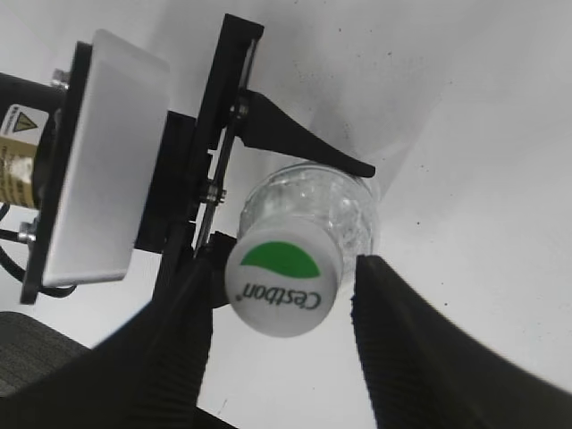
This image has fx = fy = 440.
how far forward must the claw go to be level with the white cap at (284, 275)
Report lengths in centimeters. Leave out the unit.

0.6

